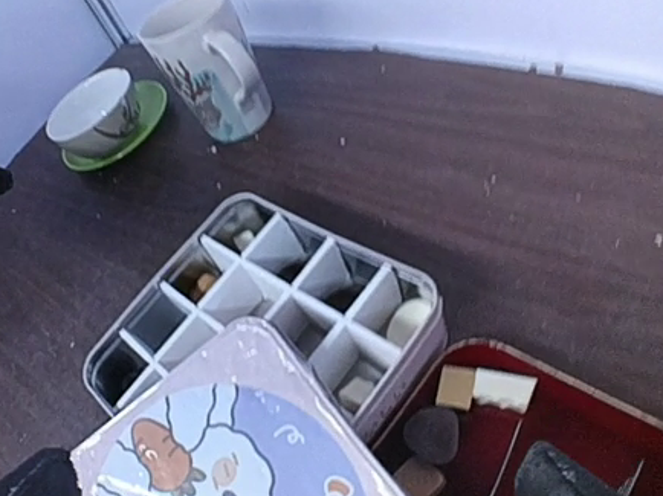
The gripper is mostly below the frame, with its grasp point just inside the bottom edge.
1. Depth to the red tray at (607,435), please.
Roughly 23.6 cm from the viewpoint.
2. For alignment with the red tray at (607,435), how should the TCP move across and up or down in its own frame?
It's 17.9 cm to the right and 12.6 cm down in the gripper's frame.
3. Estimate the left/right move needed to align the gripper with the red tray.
17.9 cm to the right.
